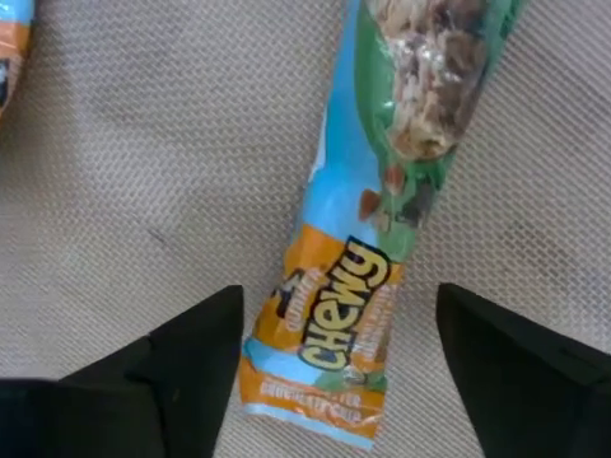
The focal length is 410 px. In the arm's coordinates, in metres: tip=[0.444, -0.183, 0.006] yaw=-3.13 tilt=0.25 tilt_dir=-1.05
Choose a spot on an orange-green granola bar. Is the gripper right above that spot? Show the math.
Orange-green granola bar: at (386, 242)
Where the gripper would land: (344, 305)
Gap right in the image ≈ 0.010 m
Gap up in the image ≈ 0.020 m
Image right, in the arm's axes = (cos(yaw), sin(yaw)) = (cos(-3.13), sin(-3.13)) = (-1.000, -0.012)
Image up, in the arm's axes = (-sin(yaw), cos(yaw)) = (0.012, -1.000)
Move = gap right × image right + gap up × image up = 0.010 × (-1.000, -0.012) + 0.020 × (0.012, -1.000) = (-0.010, -0.020) m
Goal = tip + move = (0.444, -0.183) + (-0.010, -0.020) = (0.434, -0.203) m
Distance to move = √((-0.010)² + (-0.020)²) = 0.022 m
Lined up (within 0.02 m)? 0.022 ≥ 0.02, so no
